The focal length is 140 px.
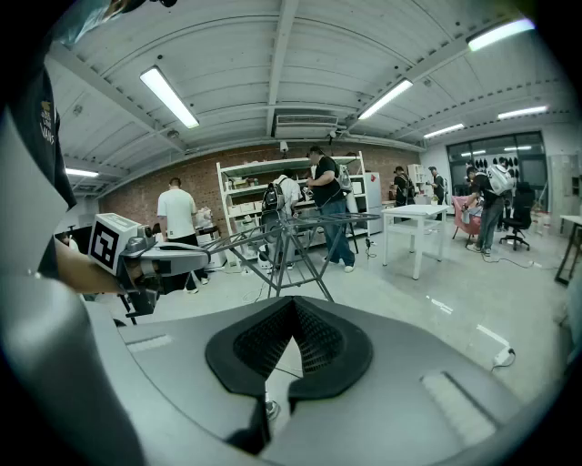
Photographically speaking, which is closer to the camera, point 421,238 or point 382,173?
point 421,238

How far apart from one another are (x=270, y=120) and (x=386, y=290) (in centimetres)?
320.1

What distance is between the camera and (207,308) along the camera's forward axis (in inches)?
53.77

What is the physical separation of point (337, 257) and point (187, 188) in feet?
11.27

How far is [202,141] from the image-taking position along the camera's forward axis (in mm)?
2528

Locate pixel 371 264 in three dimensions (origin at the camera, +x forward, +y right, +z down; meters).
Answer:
(1.839, 1.150, 0.507)

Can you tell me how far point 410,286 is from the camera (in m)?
1.17

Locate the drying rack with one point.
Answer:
(292, 239)

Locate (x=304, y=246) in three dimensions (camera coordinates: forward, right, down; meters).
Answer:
(2.704, 0.216, 0.322)

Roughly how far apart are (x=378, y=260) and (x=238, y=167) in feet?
9.22

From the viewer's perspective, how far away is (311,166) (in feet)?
9.56

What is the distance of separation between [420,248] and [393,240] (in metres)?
1.51

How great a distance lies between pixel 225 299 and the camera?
5.061ft

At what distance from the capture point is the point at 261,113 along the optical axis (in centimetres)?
213.4

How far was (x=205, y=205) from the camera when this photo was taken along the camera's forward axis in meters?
2.77

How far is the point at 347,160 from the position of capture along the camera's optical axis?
2.83 m

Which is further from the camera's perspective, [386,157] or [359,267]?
[386,157]

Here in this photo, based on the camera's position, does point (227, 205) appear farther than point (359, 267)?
Yes
